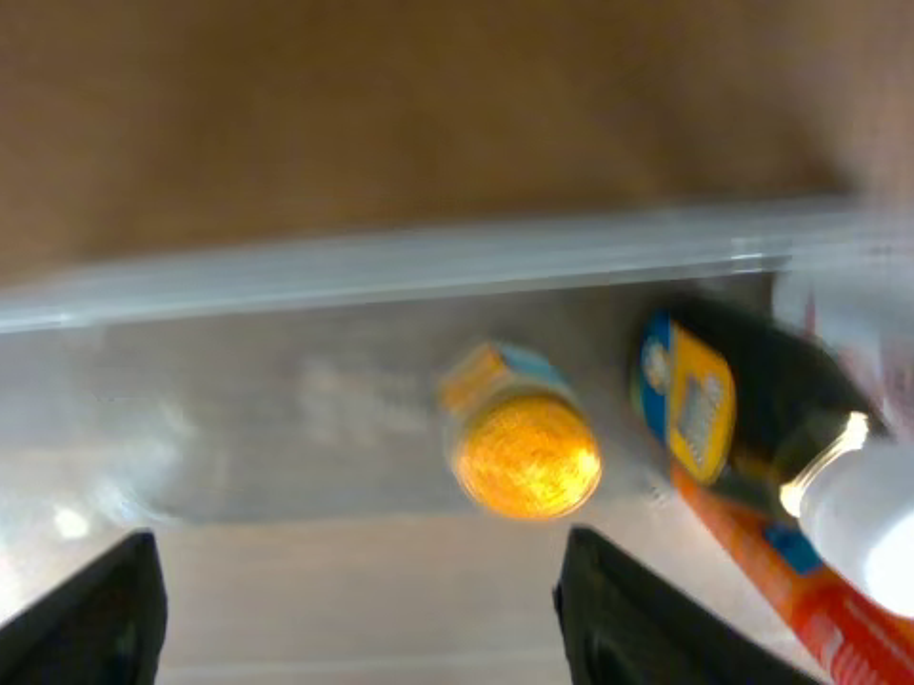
The white cap at (888, 503) is how far from the camera?
(a) 11 cm
(b) 18 cm
a
Report the depth value at the dark bottle at (749, 400).
(a) 26 cm
(b) 15 cm
b
On which side, left or right, of the fingers is the white cap at (888, 503)?
(a) left
(b) right
b
